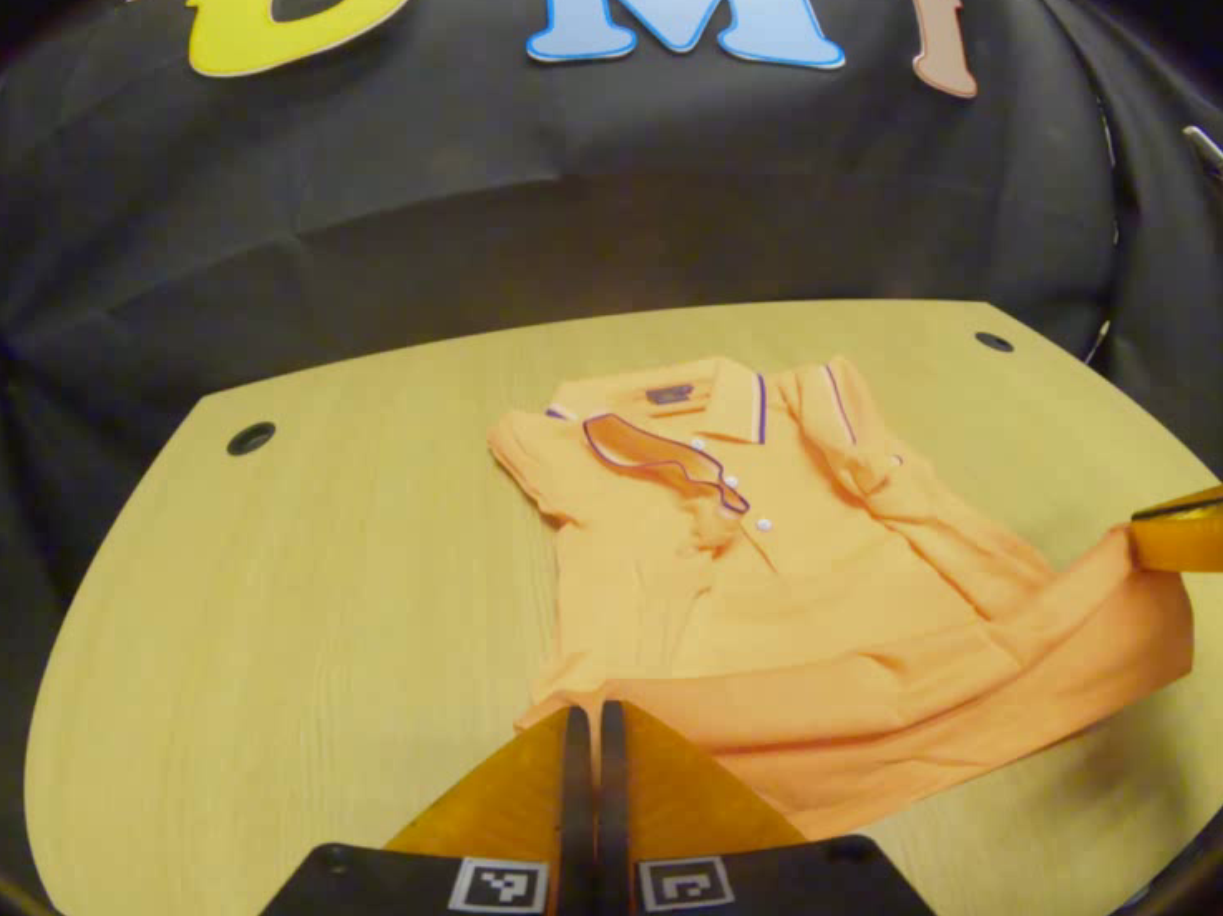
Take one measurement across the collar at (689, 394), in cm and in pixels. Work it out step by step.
Real span ≈ 17.4 cm
Edges: (569, 381), (765, 403)
Apparent span = √((765 − 569)² + (403 − 381)²) = 197 px
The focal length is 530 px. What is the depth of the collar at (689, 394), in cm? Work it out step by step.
Depth = focal length × real span / apparent span = 530 × 17.4 / 197 = 46.8 cm
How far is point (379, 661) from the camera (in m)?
0.27
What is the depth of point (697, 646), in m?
0.26
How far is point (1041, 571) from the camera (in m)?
0.25
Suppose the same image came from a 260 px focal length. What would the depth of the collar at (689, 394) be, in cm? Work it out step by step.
Depth = focal length × real span / apparent span = 260 × 17.4 / 197 = 23.0 cm
